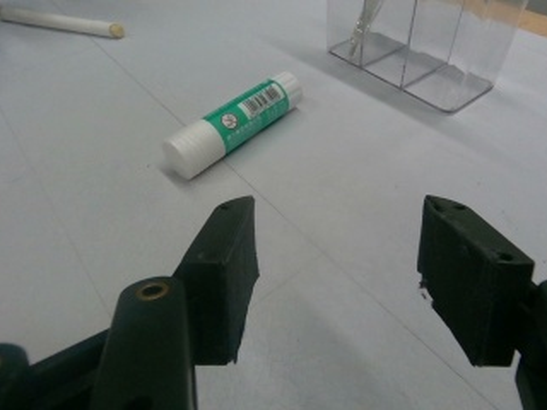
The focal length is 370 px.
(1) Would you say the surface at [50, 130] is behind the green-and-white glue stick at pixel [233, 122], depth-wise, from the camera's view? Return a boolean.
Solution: True
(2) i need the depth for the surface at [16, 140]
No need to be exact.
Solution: 26 centimeters.
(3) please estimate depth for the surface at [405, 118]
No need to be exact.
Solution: 24 centimeters.
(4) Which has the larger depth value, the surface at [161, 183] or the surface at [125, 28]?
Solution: The surface at [125, 28].
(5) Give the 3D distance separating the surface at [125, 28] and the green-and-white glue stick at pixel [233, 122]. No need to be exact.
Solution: 23 centimeters.
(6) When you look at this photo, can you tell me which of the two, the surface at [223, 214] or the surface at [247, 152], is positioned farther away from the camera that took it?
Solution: The surface at [247, 152].
